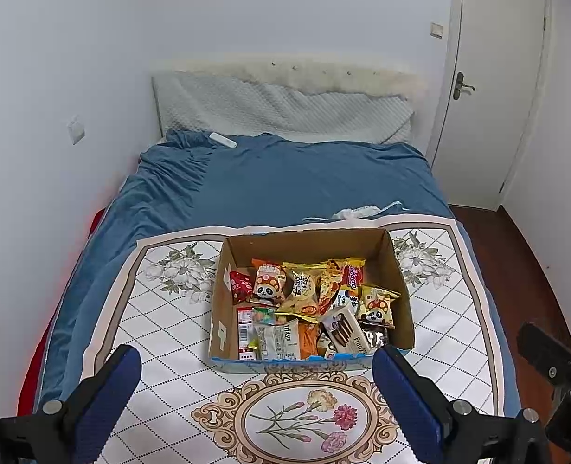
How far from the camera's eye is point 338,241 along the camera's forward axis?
0.59m

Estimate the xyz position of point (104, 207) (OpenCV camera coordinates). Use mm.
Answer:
(-756, -120, 1026)

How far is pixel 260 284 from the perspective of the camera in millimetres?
576

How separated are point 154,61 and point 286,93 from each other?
2.512 ft

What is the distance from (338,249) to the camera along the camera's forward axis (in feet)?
1.99

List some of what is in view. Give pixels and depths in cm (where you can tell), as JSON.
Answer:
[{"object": "white mat", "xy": [170, 357], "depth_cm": 46.2}, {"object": "big bed", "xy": [300, 179], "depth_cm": 125.4}, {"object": "brown cardboard box", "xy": [395, 272], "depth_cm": 50.1}, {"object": "small red bag", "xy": [240, 286], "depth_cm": 57.3}, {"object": "pale pillow", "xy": [281, 110], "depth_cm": 146.1}, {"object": "white door", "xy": [495, 82]}]

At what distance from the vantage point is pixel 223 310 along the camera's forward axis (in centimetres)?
50.9

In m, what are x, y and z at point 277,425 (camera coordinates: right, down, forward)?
(-0.006, 0.329, 0.406)

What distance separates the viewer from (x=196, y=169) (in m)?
1.28

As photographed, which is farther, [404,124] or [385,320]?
[404,124]

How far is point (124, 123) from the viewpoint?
113.5cm

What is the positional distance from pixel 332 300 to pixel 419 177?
1.02 meters

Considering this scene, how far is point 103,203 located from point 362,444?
1.21 m

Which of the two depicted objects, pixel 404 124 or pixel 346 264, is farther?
pixel 404 124

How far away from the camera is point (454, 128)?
156.1 centimetres

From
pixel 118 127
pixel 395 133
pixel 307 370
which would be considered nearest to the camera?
pixel 307 370

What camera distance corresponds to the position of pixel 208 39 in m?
1.23

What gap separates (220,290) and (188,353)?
13.8cm
